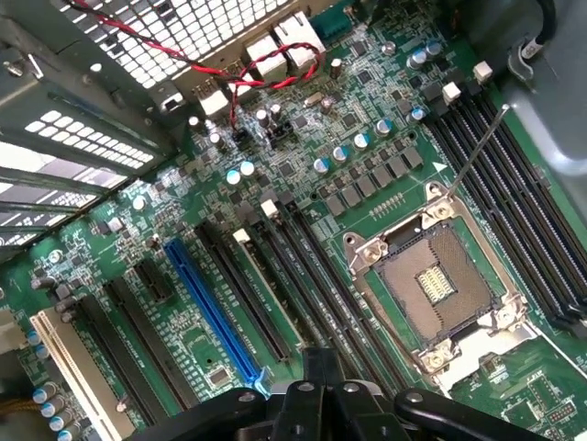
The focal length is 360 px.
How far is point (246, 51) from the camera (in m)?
0.188
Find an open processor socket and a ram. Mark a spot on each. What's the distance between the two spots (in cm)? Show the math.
Open processor socket: pixel (436, 279), depth: about 20.8 cm
Ram: pixel (267, 287), depth: about 20.1 cm
Gap across the image: about 9.7 cm
Depth gap = 20.8 - 20.1 = 0.7 cm
Straight-line distance = sqrt(gap across the image^2 + depth gap^2) = sqrt(9.7^2 + 0.7^2) = 9.7 cm
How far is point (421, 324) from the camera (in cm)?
20.6
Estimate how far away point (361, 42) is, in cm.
20.9
